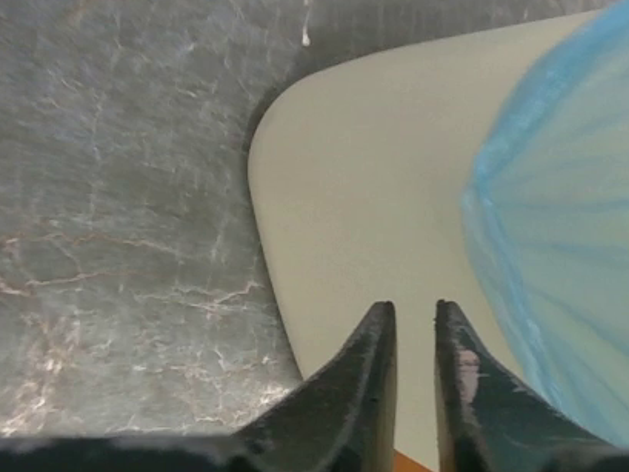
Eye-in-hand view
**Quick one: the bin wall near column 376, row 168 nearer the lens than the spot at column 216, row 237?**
Yes.

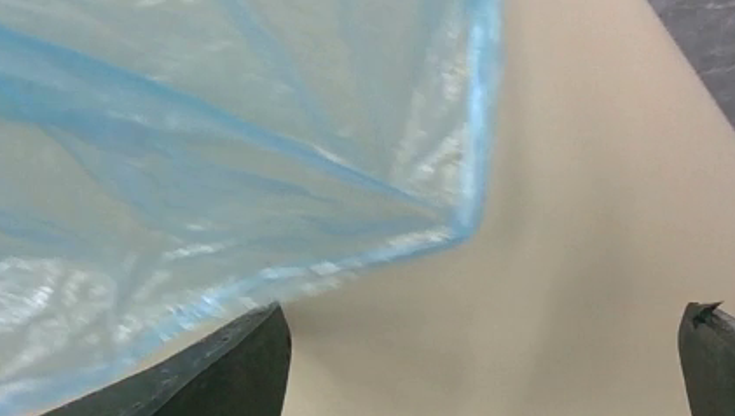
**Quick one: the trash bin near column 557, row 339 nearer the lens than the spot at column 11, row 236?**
No.

